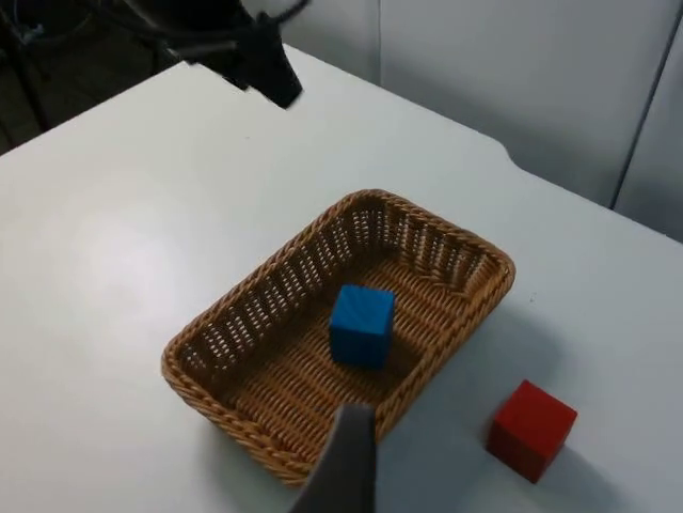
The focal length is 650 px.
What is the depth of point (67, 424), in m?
0.579
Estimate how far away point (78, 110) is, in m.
2.245
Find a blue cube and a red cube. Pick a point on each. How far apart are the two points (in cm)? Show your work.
Blue cube: pixel (361, 323), depth ≈ 56.4 cm
Red cube: pixel (531, 424), depth ≈ 50.9 cm
Gap across the image ≈ 15.1 cm
Depth gap = 56.4 − 50.9 = 5.5 cm
Distance = √(gap across the image² + depth gap²) = √(15.1² + 5.5²) = 16.1 cm
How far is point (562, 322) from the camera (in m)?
0.637
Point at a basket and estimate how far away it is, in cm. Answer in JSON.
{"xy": [252, 366], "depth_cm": 60.2}
